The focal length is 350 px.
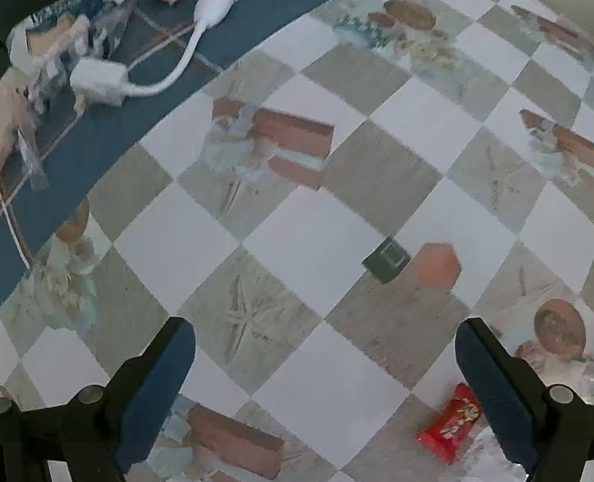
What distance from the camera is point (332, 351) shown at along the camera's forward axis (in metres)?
0.191

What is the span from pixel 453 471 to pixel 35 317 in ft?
0.980

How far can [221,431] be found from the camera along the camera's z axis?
18.0 centimetres

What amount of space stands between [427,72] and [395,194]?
118 mm

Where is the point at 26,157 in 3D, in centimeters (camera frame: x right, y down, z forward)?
(-22.3, -6.4, 22.0)

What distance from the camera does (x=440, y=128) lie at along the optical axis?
230mm

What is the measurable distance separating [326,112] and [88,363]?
0.238 meters

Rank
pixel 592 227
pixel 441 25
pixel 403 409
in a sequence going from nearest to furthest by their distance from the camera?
1. pixel 403 409
2. pixel 592 227
3. pixel 441 25

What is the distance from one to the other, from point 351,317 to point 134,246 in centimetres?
14.4

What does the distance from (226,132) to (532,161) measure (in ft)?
0.751

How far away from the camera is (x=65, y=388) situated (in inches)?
7.42

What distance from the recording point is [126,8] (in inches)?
10.54

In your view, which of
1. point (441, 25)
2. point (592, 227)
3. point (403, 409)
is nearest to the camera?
point (403, 409)

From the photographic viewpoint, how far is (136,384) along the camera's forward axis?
76 mm

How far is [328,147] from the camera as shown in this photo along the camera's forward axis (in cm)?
22.9

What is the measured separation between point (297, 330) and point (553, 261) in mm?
179

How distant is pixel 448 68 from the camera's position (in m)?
0.247

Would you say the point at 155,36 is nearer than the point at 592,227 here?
No

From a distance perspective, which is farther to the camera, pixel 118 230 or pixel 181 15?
pixel 181 15

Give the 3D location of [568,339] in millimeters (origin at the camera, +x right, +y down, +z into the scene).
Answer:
(181, 70, 180)

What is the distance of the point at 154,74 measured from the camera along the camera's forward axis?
259 mm

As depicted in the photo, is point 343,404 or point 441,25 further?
point 441,25

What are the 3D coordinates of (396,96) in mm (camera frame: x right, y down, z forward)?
(73, -108, 240)
